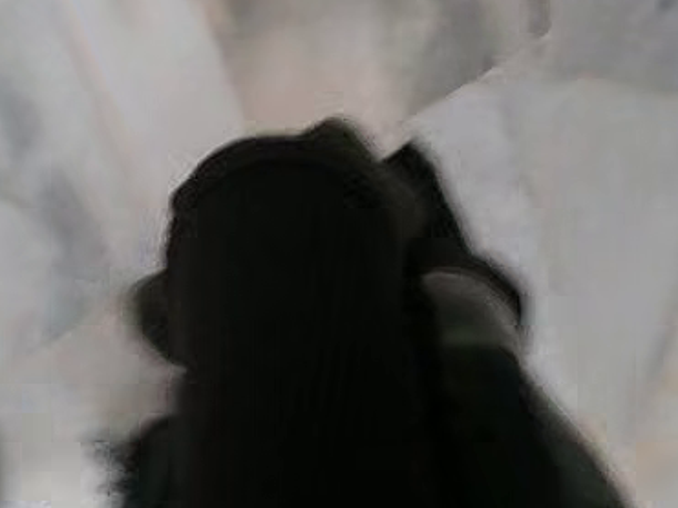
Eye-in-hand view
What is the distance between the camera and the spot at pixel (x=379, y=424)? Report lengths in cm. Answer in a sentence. The spot at pixel (x=379, y=424) sits about 10.2 centimeters away.
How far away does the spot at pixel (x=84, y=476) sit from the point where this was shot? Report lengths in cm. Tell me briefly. 65.6 centimeters from the camera.
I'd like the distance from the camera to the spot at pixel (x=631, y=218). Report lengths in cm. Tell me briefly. Approximately 70.9 centimeters.
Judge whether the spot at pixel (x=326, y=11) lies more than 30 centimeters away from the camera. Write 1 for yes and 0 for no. 1
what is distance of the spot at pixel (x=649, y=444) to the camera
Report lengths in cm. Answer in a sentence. It's about 71.9 centimeters away.
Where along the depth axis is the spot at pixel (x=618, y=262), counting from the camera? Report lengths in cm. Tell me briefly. Around 70.8 centimeters.
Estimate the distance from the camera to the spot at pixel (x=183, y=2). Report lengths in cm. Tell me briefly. Maybe 66.0 centimeters.
